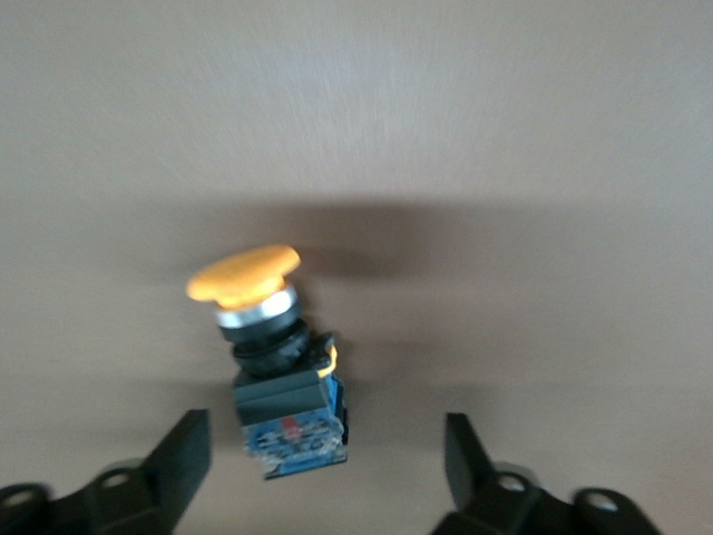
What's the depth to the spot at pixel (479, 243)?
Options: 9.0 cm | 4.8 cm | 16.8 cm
16.8 cm
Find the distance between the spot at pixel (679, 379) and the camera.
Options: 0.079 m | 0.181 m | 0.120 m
0.181 m
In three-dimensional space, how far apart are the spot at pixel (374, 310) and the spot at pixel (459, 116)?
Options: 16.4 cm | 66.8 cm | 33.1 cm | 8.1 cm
8.1 cm
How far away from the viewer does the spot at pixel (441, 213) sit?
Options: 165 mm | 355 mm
165 mm
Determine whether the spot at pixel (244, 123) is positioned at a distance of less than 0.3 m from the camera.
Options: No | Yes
Yes
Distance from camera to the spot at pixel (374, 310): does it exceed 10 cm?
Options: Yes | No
Yes
